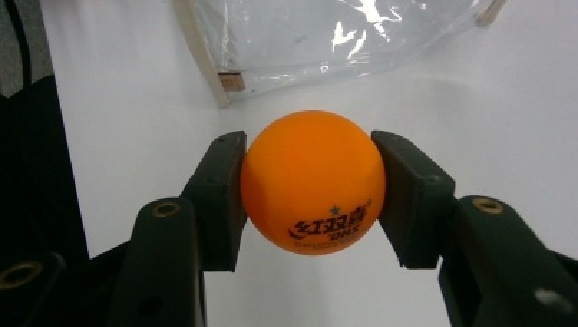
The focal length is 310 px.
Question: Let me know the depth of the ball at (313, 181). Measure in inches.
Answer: 3.2 in

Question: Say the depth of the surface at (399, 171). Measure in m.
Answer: 0.086 m

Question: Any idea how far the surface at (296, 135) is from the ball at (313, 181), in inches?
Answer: 0.6 in

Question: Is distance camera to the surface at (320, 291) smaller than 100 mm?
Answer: no

